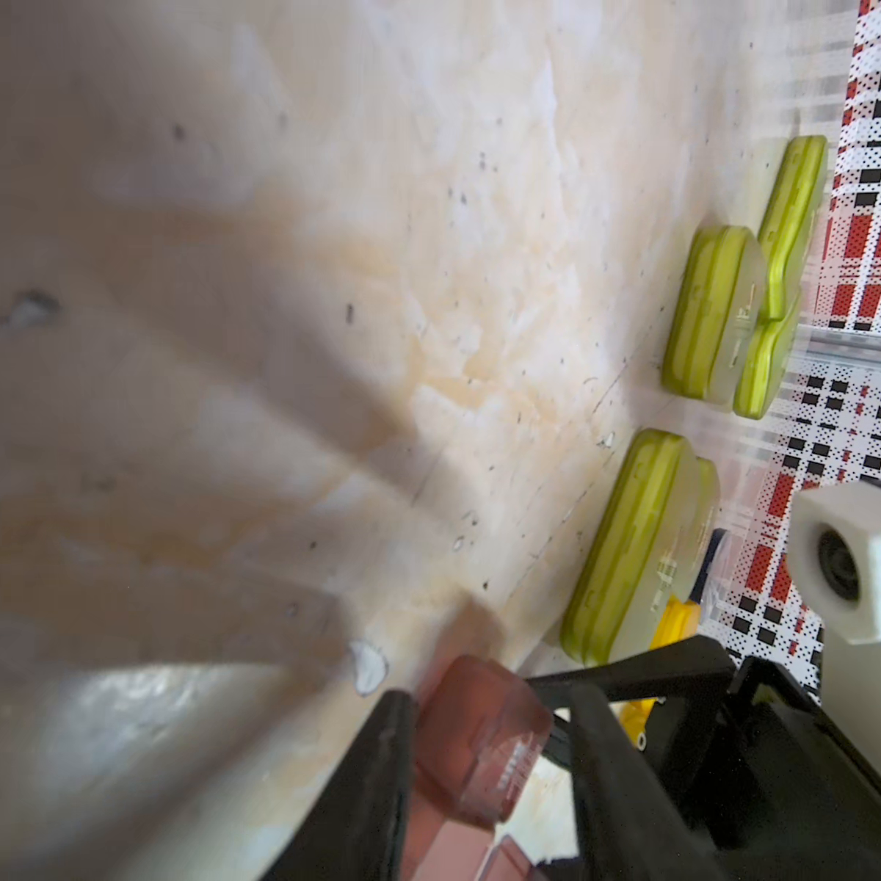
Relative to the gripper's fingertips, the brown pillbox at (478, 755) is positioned 2 mm to the left, 24 mm down and 8 mm forward.
